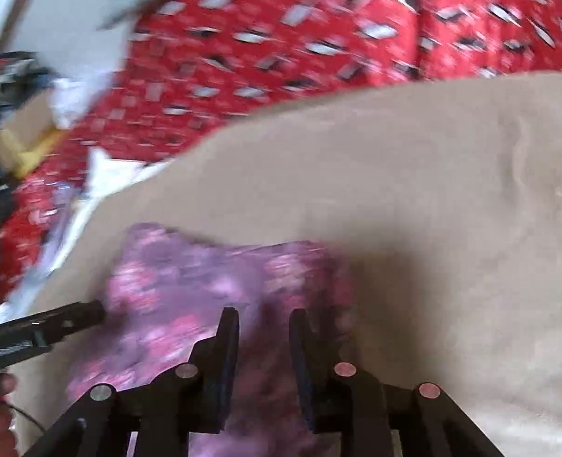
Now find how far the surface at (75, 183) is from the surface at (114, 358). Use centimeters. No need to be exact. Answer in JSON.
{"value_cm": 77}

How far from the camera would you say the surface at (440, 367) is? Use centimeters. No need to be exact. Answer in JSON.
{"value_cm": 12}

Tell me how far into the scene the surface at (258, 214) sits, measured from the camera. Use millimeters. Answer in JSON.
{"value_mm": 251}

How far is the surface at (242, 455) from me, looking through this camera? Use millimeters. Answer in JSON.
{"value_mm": 103}

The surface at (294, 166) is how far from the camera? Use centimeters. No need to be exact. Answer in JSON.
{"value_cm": 28}

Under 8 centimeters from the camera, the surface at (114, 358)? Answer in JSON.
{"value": false}

